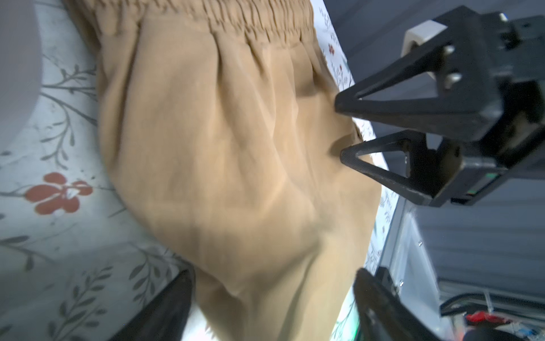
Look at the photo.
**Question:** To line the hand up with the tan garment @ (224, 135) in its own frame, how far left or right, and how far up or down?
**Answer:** left by 2.4 cm, then up by 5.8 cm

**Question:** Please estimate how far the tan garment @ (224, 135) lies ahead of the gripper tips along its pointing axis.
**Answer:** 3.5 cm

